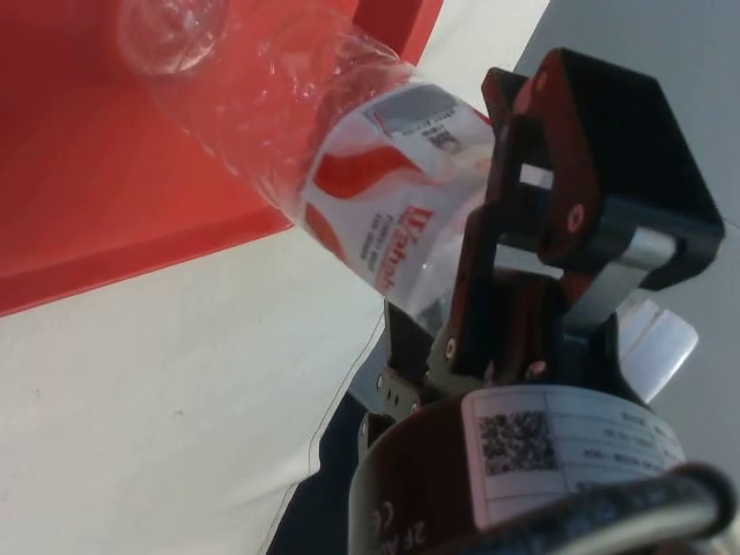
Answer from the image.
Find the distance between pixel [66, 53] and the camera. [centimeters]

25.9 cm.

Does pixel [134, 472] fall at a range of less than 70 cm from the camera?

Yes.

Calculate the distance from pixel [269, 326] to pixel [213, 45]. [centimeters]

30.5 cm.

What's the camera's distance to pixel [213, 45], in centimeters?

26.1 cm.

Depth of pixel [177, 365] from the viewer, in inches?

18.6 in.

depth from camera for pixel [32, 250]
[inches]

12.1 in.

